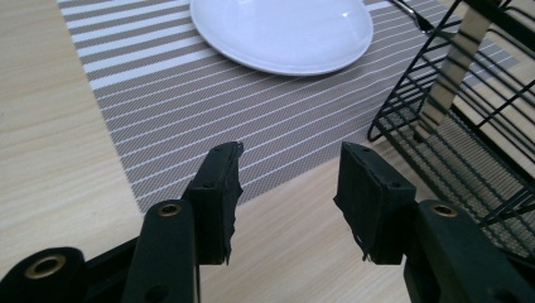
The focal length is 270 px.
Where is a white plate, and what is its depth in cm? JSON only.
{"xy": [288, 37], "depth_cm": 29.7}
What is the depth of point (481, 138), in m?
0.266
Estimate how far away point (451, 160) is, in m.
0.244
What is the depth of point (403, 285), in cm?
18.6
